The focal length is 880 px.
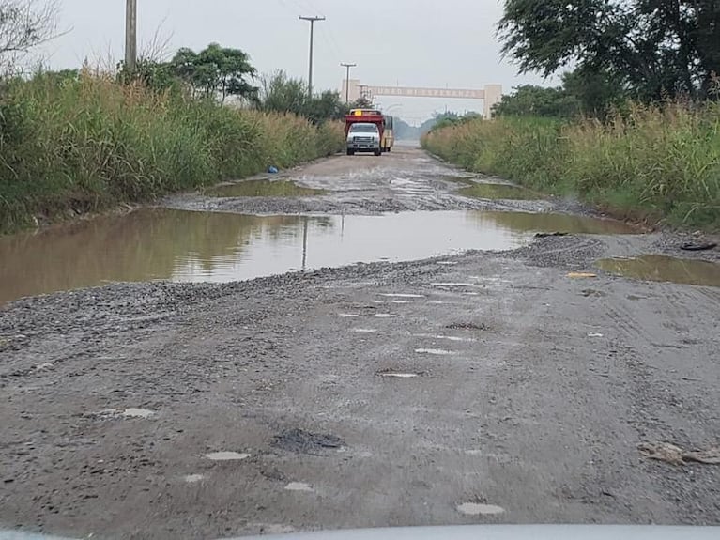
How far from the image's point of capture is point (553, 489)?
326cm

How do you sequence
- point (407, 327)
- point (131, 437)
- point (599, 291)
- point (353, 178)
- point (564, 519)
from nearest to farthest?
point (564, 519) < point (131, 437) < point (407, 327) < point (599, 291) < point (353, 178)

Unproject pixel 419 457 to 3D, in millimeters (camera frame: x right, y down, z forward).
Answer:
(237, 752, 3543)

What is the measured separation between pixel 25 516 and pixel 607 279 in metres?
6.19

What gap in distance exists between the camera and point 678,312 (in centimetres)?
671

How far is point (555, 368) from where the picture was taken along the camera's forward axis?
4934 millimetres

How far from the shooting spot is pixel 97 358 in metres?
4.95

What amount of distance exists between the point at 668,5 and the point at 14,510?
28.7 meters

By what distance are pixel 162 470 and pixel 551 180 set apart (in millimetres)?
19004

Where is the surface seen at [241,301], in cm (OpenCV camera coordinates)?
(-89, 24, 666)

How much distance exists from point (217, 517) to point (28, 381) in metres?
1.95

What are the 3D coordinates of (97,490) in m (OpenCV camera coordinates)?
(-0.94, 0.79, 3.17)

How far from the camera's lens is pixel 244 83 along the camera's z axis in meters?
47.0

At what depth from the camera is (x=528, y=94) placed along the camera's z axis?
2576 inches

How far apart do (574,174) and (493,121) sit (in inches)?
687

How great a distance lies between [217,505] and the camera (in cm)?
306

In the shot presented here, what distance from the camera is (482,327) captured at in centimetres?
592

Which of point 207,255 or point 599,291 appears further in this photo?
point 207,255

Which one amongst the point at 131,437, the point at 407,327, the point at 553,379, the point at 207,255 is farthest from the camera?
the point at 207,255

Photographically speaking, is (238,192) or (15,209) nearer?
(15,209)

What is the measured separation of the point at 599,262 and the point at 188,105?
13.5 meters

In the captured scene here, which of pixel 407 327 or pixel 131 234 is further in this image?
pixel 131 234

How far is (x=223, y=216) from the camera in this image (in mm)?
13273
